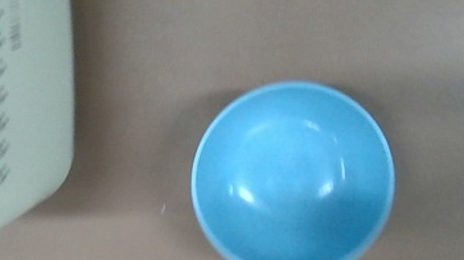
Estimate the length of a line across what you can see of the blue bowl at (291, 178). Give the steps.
Physical span ≈ 13.6 cm
Opposite edges: (192, 182), (394, 182)
Apparent span = 394 - 192 = 202 px
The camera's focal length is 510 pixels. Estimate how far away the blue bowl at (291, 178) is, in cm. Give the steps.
Distance from the camera = focal length × physical span / apparent span = 510 × 13.6 / 202 = 34.3 cm
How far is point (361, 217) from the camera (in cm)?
35.5
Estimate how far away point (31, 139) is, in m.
0.279
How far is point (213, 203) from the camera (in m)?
0.359
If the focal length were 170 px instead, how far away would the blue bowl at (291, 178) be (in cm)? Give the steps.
Distance from the camera = focal length × physical span / apparent span = 170 × 13.6 / 202 = 11.4 cm
